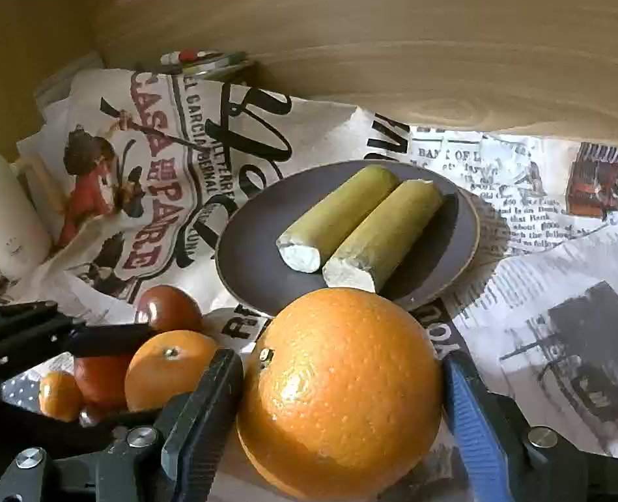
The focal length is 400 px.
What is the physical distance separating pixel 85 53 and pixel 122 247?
1.129 feet

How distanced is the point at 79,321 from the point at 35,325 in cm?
2.8

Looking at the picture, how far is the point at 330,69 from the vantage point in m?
0.387

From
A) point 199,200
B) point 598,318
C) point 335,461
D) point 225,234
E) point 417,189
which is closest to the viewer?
point 335,461

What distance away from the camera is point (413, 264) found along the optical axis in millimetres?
267

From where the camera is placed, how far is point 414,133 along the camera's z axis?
1.260 ft

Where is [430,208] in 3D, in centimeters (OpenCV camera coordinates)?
(8.6, -3.1, 27.7)

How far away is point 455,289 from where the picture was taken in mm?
247

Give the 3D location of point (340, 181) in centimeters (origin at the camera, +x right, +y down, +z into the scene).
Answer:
(2.8, -6.2, 35.7)

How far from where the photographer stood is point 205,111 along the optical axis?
35.1cm

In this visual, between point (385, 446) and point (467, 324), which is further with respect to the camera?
point (467, 324)

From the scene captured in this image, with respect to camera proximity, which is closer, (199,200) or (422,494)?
(422,494)

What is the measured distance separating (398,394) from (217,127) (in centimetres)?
32.4

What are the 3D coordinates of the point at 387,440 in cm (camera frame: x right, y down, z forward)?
(1.9, 4.6, 8.9)

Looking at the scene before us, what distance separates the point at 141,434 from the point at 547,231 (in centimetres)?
30.5

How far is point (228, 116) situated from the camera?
1.165 ft

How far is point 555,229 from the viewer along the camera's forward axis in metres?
0.274

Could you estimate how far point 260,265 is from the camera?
0.967 ft

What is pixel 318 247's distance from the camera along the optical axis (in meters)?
0.262

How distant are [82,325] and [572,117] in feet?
1.354

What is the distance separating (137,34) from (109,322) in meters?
0.394

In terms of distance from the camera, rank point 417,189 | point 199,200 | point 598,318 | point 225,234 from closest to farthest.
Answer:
point 598,318 < point 417,189 < point 225,234 < point 199,200

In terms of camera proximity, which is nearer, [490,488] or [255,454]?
[490,488]
